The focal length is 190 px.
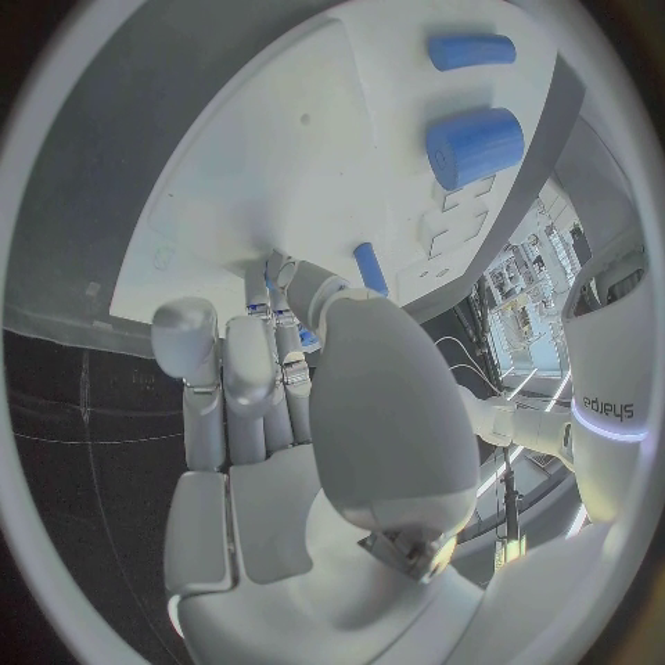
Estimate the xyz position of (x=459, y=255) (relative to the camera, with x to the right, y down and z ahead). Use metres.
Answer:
(0.209, -0.096, 0.241)

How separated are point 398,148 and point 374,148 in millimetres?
17

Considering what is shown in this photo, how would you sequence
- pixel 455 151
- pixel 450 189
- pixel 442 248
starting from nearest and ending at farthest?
pixel 455 151 < pixel 450 189 < pixel 442 248

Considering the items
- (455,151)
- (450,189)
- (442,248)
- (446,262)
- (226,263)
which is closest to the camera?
(455,151)

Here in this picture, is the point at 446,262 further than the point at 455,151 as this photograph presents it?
Yes

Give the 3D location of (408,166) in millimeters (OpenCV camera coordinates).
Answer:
(55, -90, 101)

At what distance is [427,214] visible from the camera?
5.77 inches

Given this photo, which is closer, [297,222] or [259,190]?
[259,190]

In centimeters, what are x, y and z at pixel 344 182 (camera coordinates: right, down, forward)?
(1.1, -7.5, 10.3)

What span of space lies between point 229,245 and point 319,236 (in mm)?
67

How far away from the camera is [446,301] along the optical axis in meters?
0.521

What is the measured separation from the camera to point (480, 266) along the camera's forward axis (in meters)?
0.344

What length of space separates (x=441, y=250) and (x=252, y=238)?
0.182 metres

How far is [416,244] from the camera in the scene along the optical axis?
0.609ft

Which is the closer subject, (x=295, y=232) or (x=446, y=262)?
(x=295, y=232)

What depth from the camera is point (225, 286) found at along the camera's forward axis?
0.506ft

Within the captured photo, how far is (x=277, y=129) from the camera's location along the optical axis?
0.065m

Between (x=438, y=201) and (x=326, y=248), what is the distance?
0.341 feet

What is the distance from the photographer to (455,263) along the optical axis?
26.6 centimetres

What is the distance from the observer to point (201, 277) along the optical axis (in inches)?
5.26

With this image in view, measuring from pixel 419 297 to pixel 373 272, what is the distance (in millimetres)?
264

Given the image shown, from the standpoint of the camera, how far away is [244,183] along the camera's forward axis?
82 millimetres

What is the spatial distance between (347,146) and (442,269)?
25.1 centimetres
